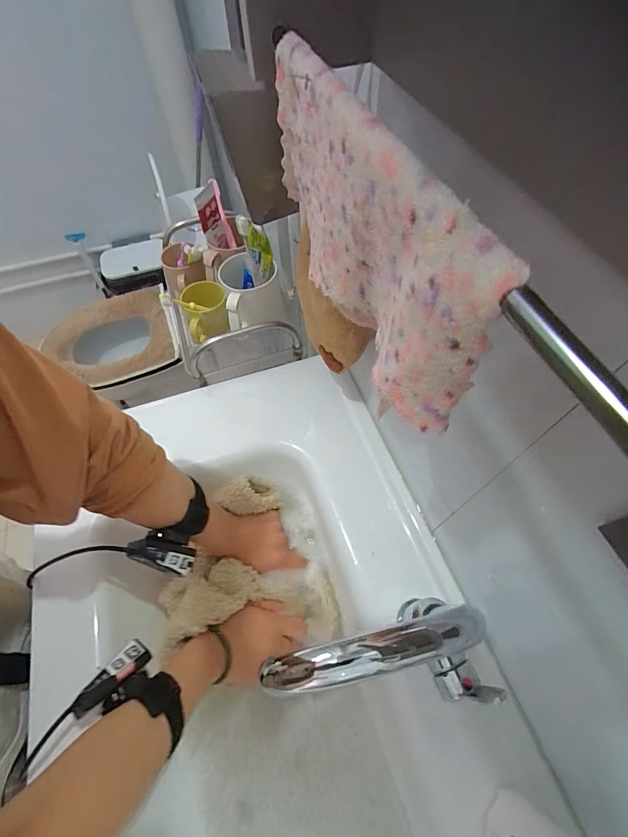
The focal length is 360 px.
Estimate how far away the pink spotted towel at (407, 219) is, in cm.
20.1
